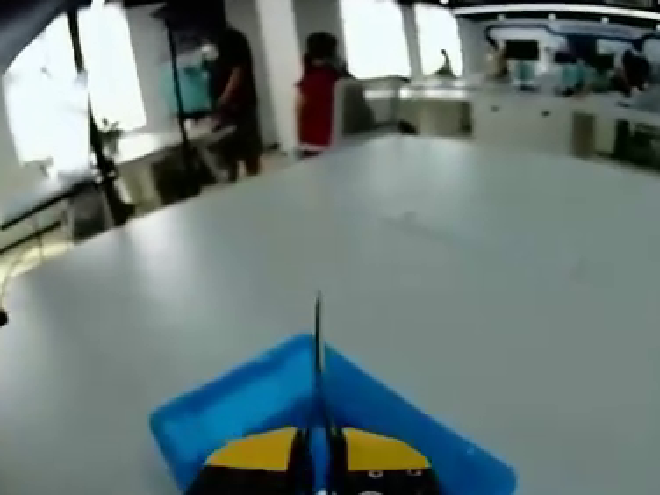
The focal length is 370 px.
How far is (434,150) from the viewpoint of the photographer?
94.6 cm

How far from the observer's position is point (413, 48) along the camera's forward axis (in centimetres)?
510.7

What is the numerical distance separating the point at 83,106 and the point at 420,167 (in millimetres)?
780

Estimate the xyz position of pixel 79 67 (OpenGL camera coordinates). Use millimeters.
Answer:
(-631, 461, -710)

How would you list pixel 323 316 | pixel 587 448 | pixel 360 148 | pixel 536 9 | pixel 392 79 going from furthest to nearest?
1. pixel 536 9
2. pixel 392 79
3. pixel 360 148
4. pixel 323 316
5. pixel 587 448

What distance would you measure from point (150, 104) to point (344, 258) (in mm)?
4216

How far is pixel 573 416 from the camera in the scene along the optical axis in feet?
0.658

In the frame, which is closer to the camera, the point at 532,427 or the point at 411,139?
the point at 532,427

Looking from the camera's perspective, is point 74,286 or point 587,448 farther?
point 74,286

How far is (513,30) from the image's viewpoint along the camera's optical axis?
15.114 ft

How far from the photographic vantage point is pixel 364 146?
106.0 cm

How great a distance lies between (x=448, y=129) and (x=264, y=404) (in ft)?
10.505

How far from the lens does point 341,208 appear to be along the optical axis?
62.0 cm

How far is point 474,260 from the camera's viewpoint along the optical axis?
0.413m

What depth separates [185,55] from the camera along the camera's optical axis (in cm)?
175.5

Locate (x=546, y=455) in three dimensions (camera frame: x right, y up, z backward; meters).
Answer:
(0.139, -0.131, -0.180)

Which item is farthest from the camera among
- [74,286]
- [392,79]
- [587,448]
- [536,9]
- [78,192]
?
[536,9]

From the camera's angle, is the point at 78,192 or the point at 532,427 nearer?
the point at 532,427

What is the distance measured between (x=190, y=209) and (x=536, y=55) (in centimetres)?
523.3

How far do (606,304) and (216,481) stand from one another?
1.247ft

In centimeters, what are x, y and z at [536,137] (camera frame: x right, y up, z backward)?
(139.2, 73.5, -216.1)

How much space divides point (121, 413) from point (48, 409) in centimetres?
8.9

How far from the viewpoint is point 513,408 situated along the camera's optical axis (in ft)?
0.731
